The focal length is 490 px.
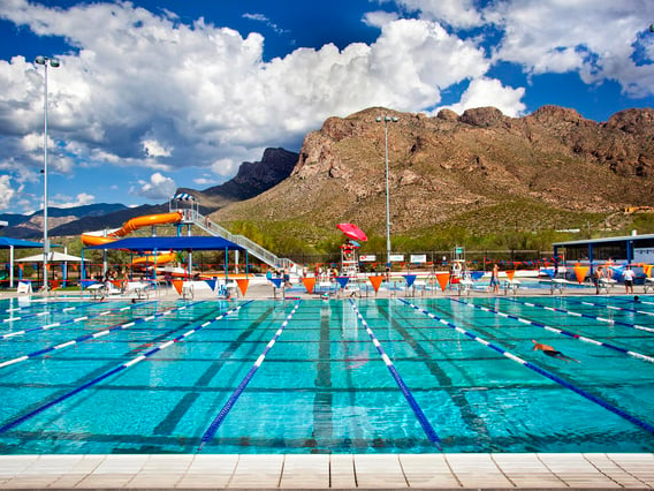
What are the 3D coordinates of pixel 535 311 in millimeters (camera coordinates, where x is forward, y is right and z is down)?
(15705, 6620, 2102)

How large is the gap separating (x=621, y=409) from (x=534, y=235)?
4067cm

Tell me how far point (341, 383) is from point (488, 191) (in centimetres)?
7579

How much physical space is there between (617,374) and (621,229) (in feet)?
171

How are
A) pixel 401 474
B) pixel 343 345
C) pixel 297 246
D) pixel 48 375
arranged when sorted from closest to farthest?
1. pixel 401 474
2. pixel 48 375
3. pixel 343 345
4. pixel 297 246

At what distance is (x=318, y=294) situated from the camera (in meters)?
21.8

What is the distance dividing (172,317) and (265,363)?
24.4ft

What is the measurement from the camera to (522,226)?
59.1 meters

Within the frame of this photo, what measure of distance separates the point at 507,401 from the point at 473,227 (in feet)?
182

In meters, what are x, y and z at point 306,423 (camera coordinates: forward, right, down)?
(5.85, -0.24, 2.13)

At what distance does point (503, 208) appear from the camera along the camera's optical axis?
66013 mm

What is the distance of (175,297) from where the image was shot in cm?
2167

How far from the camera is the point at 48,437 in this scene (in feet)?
17.6

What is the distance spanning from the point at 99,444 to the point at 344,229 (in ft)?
74.3

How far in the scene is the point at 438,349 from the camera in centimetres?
1004

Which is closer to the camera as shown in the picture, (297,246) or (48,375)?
(48,375)

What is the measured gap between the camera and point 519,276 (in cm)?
3307

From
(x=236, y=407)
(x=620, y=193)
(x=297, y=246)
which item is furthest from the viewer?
(x=620, y=193)

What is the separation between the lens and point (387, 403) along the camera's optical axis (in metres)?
6.61

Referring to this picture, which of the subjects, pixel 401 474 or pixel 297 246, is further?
pixel 297 246

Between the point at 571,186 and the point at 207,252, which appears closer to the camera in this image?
the point at 207,252

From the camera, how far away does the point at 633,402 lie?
657 cm

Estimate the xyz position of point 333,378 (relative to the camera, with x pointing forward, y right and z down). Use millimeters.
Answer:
(7858, 99, 2139)
